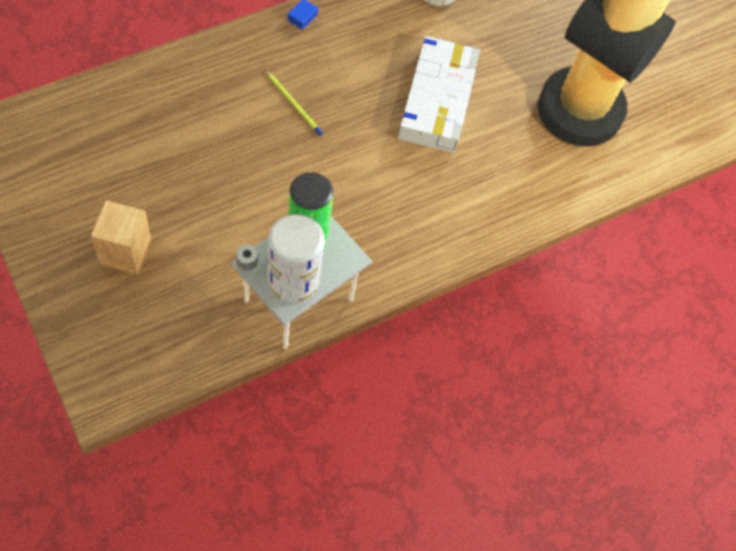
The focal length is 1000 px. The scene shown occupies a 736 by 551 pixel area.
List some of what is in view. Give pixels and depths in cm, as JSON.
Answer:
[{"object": "gear", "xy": [245, 261], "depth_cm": 127.6}, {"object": "box", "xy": [439, 95], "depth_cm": 155.1}, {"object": "can", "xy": [295, 257], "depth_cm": 117.3}, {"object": "block", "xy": [303, 14], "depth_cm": 161.9}]

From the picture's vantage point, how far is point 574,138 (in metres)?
1.56

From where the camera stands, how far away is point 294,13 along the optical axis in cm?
161.8

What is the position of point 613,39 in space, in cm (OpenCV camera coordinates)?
(33.7, -32.5, 138.8)

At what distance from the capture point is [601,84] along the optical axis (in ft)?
4.86

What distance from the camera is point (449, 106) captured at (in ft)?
5.06

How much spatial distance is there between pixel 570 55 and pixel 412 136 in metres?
0.33

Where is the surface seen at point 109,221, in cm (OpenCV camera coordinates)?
(-35.1, -7.4, 134.8)

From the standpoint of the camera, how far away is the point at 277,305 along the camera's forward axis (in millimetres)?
1277

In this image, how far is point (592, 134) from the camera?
5.088ft

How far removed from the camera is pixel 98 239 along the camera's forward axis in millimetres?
1338

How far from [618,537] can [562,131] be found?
0.97 m

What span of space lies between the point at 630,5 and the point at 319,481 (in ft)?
3.89

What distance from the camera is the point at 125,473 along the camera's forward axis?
2.07m
